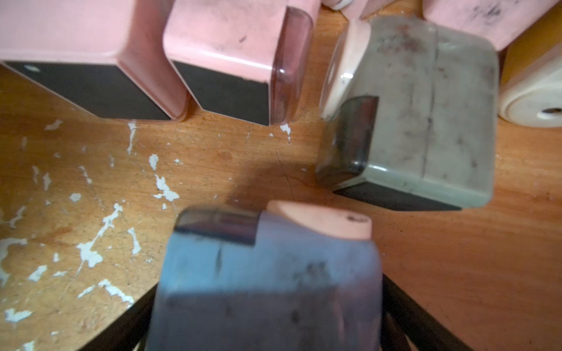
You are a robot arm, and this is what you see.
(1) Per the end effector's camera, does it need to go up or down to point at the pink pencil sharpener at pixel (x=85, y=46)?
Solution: up
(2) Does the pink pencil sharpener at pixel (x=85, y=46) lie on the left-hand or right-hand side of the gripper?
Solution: left
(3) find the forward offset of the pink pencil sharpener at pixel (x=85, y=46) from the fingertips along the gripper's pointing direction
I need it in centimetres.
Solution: 2.2
